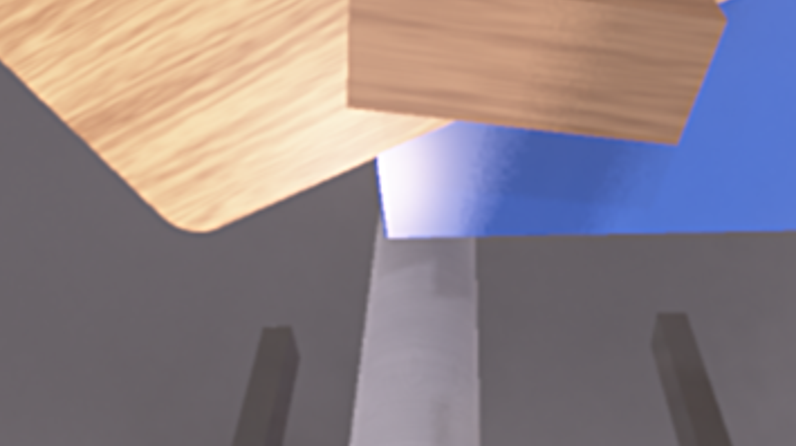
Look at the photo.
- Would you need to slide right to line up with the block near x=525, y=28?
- Yes
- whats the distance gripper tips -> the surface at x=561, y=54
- 10.0 cm
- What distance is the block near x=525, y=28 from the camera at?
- 20.2 cm
